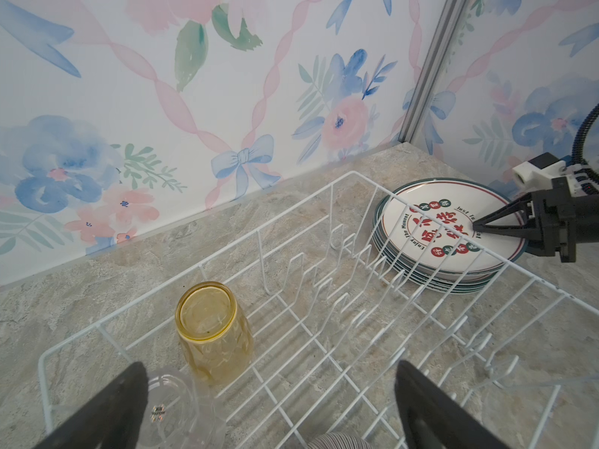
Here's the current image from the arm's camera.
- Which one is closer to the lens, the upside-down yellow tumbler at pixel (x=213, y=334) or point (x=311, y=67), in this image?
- I'd say the upside-down yellow tumbler at pixel (x=213, y=334).
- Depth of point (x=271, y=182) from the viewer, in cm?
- Roughly 59.7 centimetres from the viewpoint.
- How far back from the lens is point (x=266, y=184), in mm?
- The camera is 593 millimetres from point (x=266, y=184).
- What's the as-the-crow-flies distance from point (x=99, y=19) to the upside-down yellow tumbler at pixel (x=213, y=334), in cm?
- I'd say 37.5 centimetres.
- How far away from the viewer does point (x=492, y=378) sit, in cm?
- It's roughly 33.9 centimetres from the lens.
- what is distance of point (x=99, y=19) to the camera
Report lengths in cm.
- Depth: 28.6 centimetres.
